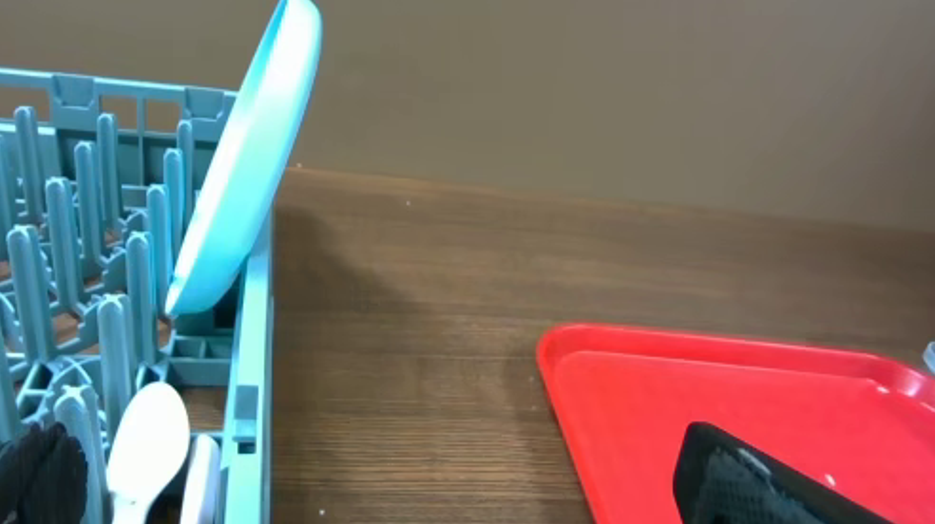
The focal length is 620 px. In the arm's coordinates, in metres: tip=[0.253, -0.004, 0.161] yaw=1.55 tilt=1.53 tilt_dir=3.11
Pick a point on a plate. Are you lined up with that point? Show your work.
Plate: at (248, 160)
Spot straight below the gripper: below the image
Error right in the image ≈ -0.051 m
Error up in the image ≈ 0.175 m
Image right, in the arm's axes = (cos(yaw), sin(yaw)) = (cos(1.55), sin(1.55)) = (0.021, 1.000)
Image up, in the arm's axes = (-sin(yaw), cos(yaw)) = (-1.000, 0.021)
Move = error right × image right + error up × image up = -0.051 × (0.021, 1.000) + 0.175 × (-1.000, 0.021) = (-0.176, -0.047) m
New position = tip + move = (0.253, -0.004) + (-0.176, -0.047) = (0.077, -0.051) m
Length of the move = √((-0.176)² + (-0.047)²) = 0.182 m
Lined up (within 0.02 m)? 0.182 ≥ 0.02, so no
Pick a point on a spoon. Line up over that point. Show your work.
Spoon: at (143, 454)
Spot straight below the gripper: below the image
Error right in the image ≈ -0.074 m
Error up in the image ≈ 0.105 m
Image right, in the arm's axes = (cos(yaw), sin(yaw)) = (cos(1.55), sin(1.55)) = (0.021, 1.000)
Image up, in the arm's axes = (-sin(yaw), cos(yaw)) = (-1.000, 0.021)
Move = error right × image right + error up × image up = -0.074 × (0.021, 1.000) + 0.105 × (-1.000, 0.021) = (-0.107, -0.072) m
New position = tip + move = (0.253, -0.004) + (-0.107, -0.072) = (0.146, -0.076) m
Length of the move = √((-0.107)² + (-0.072)²) = 0.129 m
Lined up before the move (within 0.02 m)? 0.129 ≥ 0.02, so no
